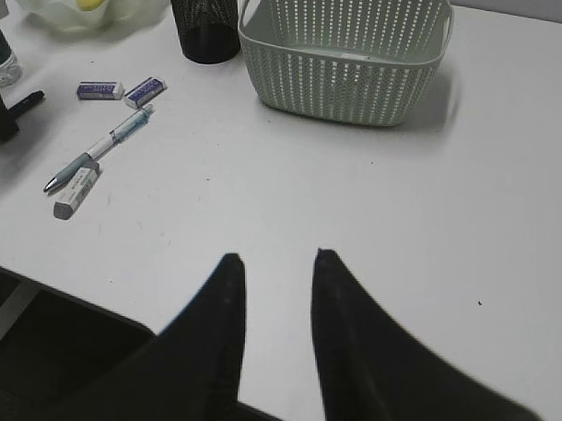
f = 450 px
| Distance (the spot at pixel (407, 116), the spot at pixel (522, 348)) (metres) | 0.244 |
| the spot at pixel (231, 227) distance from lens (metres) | 0.408 |
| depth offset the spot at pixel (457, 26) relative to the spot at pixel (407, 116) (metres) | 0.115 |
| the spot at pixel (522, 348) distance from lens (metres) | 0.336 |
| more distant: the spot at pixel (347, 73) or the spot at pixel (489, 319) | spot at pixel (347, 73) |
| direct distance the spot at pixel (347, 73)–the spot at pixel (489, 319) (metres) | 0.241 |
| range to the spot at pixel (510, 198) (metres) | 0.416 |
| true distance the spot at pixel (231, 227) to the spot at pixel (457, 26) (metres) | 0.415 |
